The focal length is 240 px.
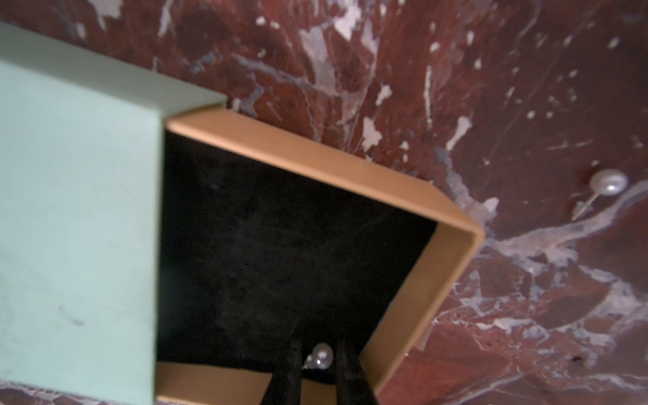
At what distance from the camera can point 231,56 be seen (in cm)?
7.2

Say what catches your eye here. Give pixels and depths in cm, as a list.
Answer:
- small pearl earring (322, 355): 9.1 cm

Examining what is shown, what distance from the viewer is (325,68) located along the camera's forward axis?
73 millimetres

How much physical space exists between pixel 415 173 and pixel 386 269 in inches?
1.27

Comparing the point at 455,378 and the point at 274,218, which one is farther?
the point at 455,378

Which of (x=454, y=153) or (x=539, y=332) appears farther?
(x=539, y=332)

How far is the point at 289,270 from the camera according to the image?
7.8cm

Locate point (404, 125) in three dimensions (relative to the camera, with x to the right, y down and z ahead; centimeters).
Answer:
(2.6, -2.3, 8.0)

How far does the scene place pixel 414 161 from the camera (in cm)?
8.4

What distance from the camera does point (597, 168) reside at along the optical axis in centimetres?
8.6

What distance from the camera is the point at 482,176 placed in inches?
3.41

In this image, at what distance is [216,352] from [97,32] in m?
0.10

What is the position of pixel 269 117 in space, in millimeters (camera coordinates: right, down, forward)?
(-17, -25, 78)

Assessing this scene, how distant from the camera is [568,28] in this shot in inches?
2.77

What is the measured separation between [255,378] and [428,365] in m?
0.09

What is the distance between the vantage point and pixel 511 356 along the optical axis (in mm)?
123
